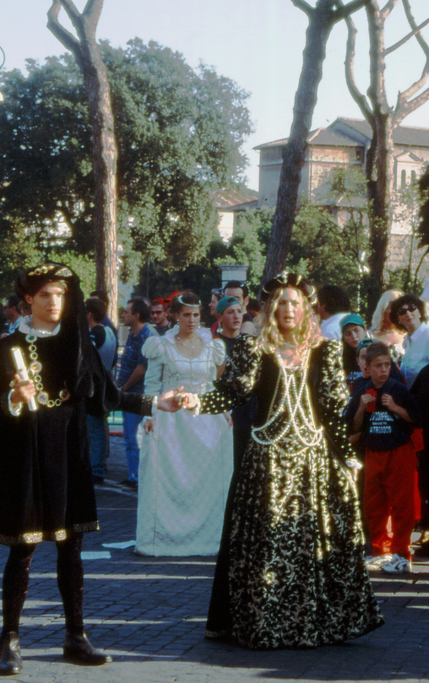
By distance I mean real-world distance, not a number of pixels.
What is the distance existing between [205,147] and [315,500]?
35191mm

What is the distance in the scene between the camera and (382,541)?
6.66 m

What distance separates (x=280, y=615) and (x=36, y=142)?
1355 inches

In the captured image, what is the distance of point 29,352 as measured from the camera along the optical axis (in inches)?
173

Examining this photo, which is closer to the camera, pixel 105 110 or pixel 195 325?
pixel 195 325

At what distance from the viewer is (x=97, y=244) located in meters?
18.3

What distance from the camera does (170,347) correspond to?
7213mm

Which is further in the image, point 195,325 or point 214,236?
point 214,236

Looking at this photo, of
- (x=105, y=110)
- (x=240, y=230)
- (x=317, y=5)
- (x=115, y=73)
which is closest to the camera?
(x=317, y=5)

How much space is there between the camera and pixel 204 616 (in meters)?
5.37

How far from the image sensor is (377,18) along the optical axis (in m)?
22.9

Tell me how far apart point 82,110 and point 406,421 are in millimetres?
32444

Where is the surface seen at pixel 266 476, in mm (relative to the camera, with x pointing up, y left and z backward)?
(-667, -255, -4810)

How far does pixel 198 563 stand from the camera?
6.80 metres

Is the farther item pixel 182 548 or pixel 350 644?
pixel 182 548

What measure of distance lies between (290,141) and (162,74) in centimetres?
2416

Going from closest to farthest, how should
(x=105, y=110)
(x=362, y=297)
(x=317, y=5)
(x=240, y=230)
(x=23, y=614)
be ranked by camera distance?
(x=23, y=614)
(x=317, y=5)
(x=105, y=110)
(x=362, y=297)
(x=240, y=230)

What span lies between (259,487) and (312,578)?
0.50m

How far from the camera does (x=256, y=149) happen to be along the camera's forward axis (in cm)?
6619

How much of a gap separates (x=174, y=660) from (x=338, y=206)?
2863cm

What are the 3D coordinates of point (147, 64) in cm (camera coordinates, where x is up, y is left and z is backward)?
(1079, 261, -3765)

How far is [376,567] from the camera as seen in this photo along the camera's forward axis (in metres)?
6.55

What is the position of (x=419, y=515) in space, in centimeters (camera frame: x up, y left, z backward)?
(-119, -139, -668)
